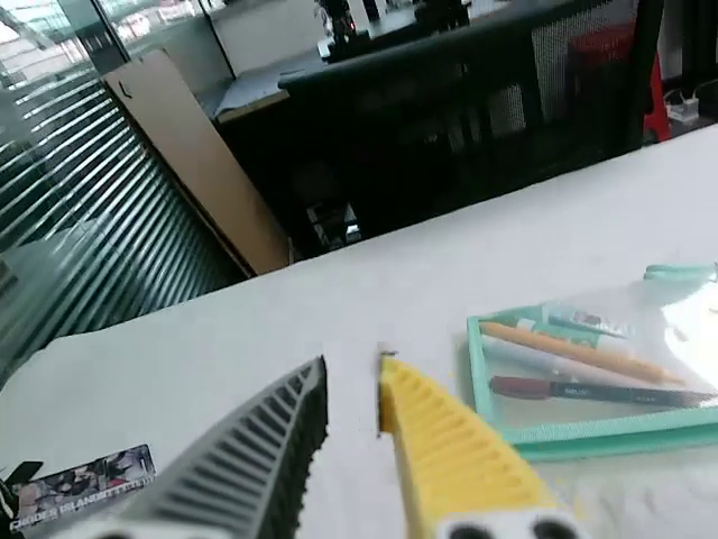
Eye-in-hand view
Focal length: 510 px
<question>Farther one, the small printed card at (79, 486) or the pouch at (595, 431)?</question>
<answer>The small printed card.</answer>
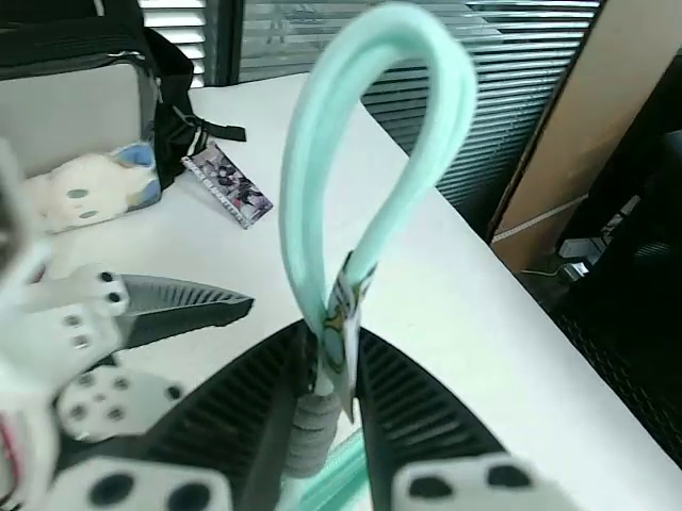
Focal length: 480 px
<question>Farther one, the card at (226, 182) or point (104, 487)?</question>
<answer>The card at (226, 182).</answer>
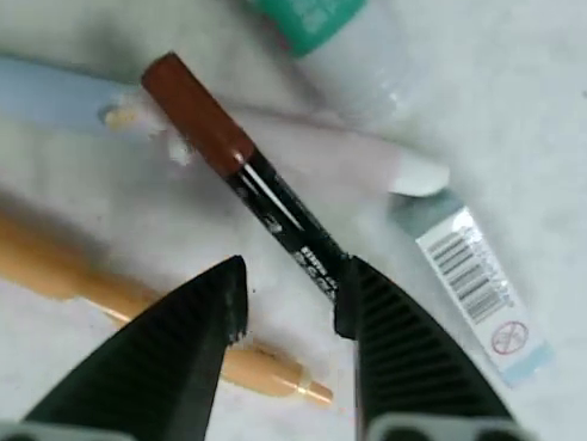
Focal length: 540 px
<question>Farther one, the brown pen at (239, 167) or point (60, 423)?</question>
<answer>The brown pen at (239, 167).</answer>
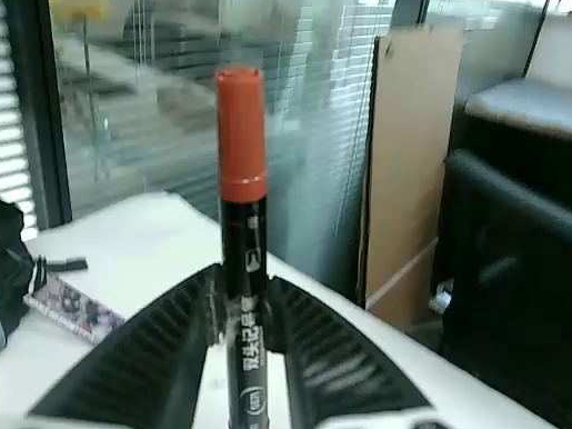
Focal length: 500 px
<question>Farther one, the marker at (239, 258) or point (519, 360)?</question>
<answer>Point (519, 360).</answer>
